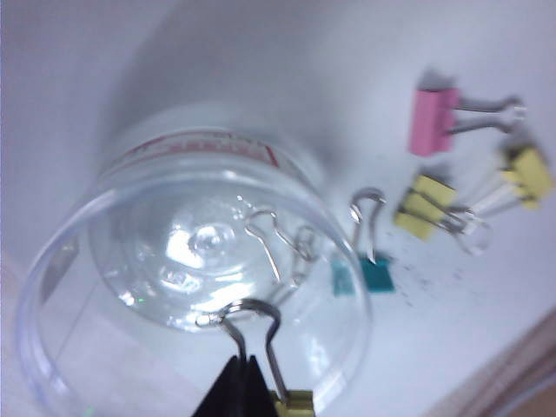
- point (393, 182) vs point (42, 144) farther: point (393, 182)
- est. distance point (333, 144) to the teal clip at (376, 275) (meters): 0.067
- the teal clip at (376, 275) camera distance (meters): 0.187
